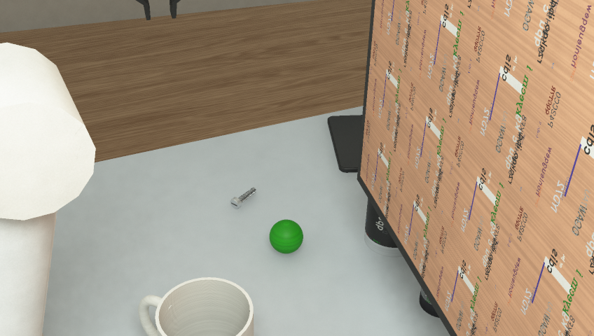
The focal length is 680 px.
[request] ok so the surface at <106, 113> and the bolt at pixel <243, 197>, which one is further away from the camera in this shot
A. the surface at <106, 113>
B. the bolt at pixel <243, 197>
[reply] A
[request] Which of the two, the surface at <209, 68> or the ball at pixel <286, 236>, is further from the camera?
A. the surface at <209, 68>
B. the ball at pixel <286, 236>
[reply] A
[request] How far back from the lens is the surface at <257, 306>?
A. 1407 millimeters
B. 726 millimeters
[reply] B
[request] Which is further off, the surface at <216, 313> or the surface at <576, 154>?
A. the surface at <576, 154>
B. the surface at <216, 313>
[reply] B
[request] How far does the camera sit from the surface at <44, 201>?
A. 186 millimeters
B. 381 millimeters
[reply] B
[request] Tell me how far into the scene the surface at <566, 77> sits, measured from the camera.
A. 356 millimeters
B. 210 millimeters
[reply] A
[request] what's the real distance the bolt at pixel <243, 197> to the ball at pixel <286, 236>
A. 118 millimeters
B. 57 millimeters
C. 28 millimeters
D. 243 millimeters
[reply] A
